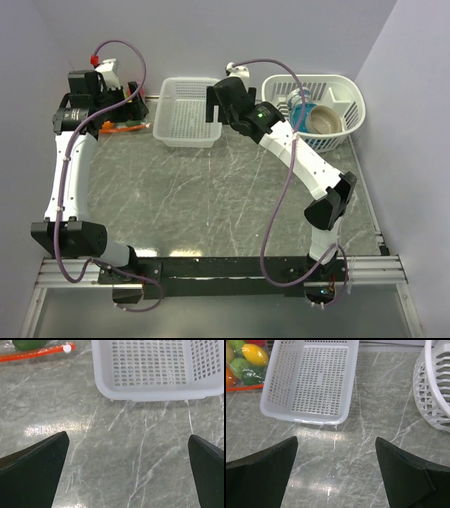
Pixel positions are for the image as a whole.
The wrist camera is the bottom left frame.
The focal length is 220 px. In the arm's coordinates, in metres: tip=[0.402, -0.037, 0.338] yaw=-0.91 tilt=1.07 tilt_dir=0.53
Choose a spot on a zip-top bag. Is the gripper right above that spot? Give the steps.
Zip-top bag: at (15, 355)
Where the gripper would land: (98, 446)
Error right in the picture ≈ -0.168 m
Error up in the picture ≈ 0.166 m
Picture right, in the arm's axes = (cos(yaw), sin(yaw)) = (cos(-0.91), sin(-0.91)) = (0.614, -0.790)
Picture up, in the arm's axes = (-sin(yaw), cos(yaw)) = (0.790, 0.614)
Move = error right × picture right + error up × picture up = -0.168 × (0.614, -0.790) + 0.166 × (0.790, 0.614) = (0.028, 0.235) m
Goal = tip + move = (0.402, -0.037) + (0.028, 0.235) = (0.430, 0.198) m
Length of the move = √(0.028² + 0.235²) = 0.237 m
Lined up (within 0.02 m)? 0.237 ≥ 0.02, so no
